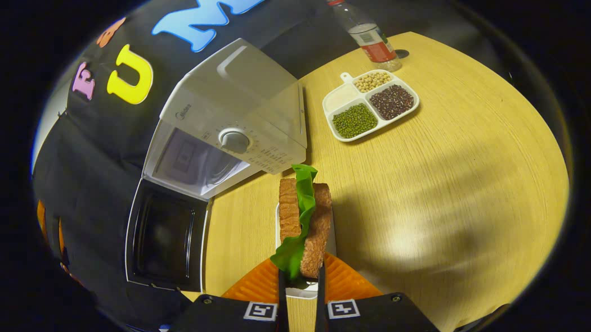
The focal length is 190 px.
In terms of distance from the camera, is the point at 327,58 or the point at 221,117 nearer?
the point at 221,117

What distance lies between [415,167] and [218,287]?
1.668ft

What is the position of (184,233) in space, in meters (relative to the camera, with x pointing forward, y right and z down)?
(0.416, -0.323, 0.214)

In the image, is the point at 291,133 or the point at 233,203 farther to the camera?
the point at 233,203

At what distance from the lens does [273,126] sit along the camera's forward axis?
9.90 inches

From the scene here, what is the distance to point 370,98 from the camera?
0.257 meters

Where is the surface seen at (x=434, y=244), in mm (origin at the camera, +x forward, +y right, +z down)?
(126, 144, 88)

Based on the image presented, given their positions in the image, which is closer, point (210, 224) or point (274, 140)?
point (274, 140)

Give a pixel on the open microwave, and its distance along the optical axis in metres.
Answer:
(229, 124), 0.217 metres

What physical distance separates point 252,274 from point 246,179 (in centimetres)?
36.4

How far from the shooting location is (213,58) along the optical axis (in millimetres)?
205

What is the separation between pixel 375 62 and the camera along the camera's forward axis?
10.47 inches

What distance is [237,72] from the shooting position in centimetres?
23.4

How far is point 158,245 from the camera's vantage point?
33.2cm

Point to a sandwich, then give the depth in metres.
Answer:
(305, 221), 0.116 metres

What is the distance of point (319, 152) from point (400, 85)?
19.2cm

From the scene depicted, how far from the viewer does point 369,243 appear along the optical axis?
0.178 m

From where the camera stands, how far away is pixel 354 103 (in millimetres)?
278

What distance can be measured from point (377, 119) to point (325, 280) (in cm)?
23.7
